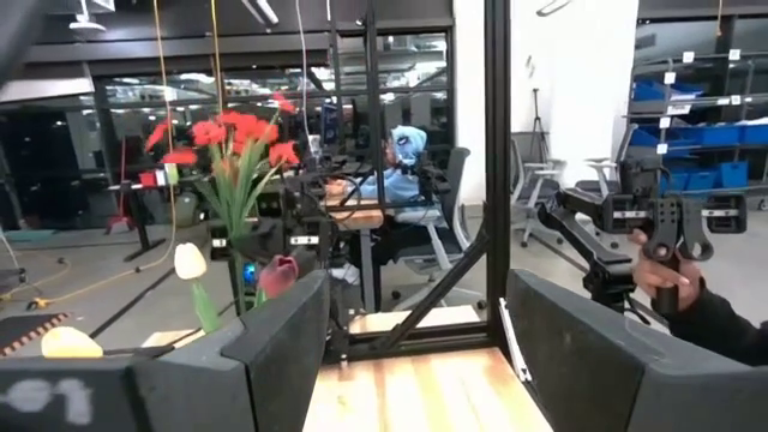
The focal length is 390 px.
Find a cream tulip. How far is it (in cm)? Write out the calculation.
Position in the image: (190, 264)
Edge pixels: (190, 243), (190, 280)
Size in the image = 280 − 243 = 37 px
True size ≈ 4.5 cm
Depth = focal length × true size / size in the image = 390 × 4.5 / 37 = 47.4 cm
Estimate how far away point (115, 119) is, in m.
4.50
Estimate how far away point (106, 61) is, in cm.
440.0
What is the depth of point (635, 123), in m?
4.37
